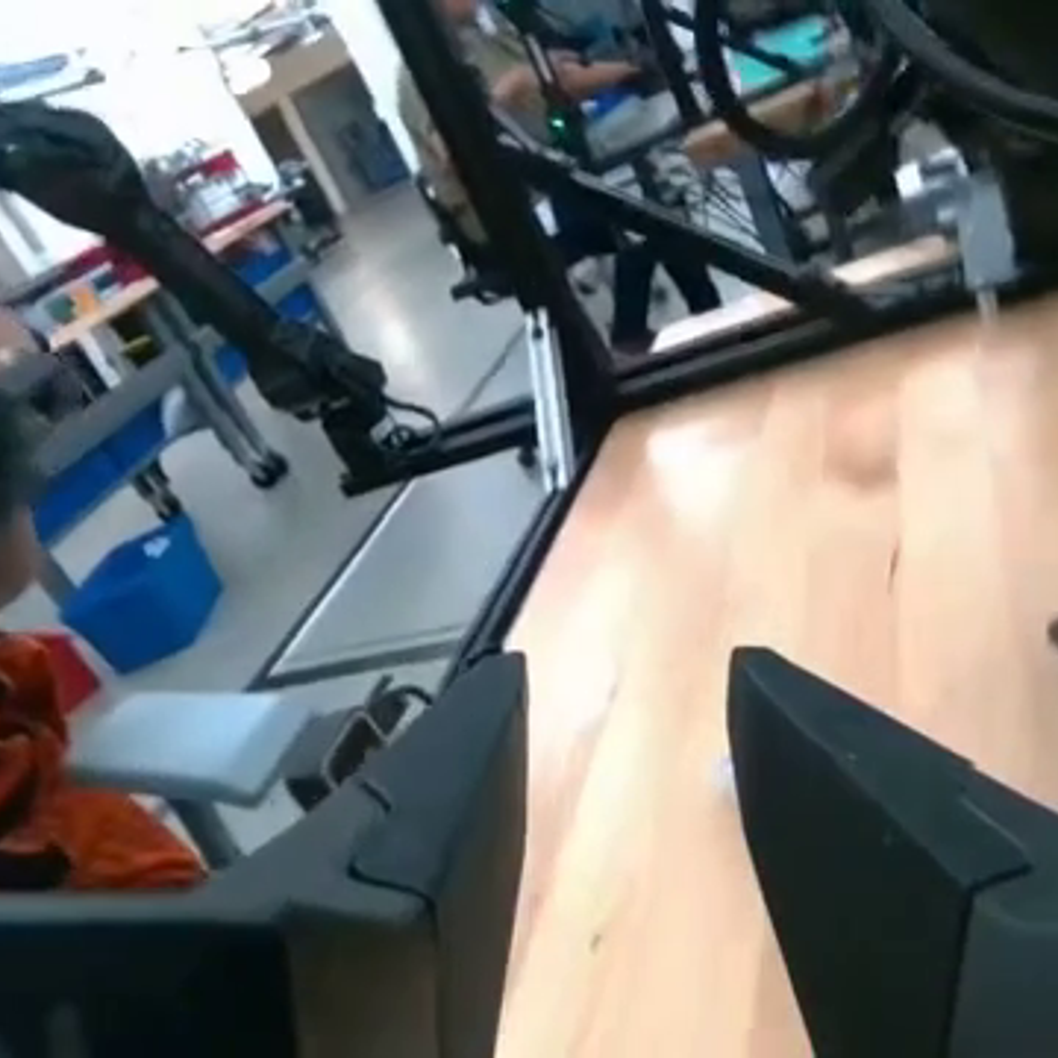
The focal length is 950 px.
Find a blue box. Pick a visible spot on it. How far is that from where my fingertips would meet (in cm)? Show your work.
Where the fingertips would meet: at (640, 684), depth ≈ 10.9 cm
Blue box: at (136, 606), depth ≈ 310.3 cm
Ahead = object depth - fingertip depth = 310.3 - 10.9 = 299.4 cm
Right of the fingertips ≈ -135.7 cm
Down from the fingertips ≈ 25.8 cm
Distance = sqrt(ahead^2 + right^2 + down^2) = sqrt(299.4^2 + (-135.7)^2 + 25.8^2) = 329.7 cm
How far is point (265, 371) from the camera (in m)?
0.835
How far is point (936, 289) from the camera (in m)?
0.678
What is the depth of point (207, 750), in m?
0.754
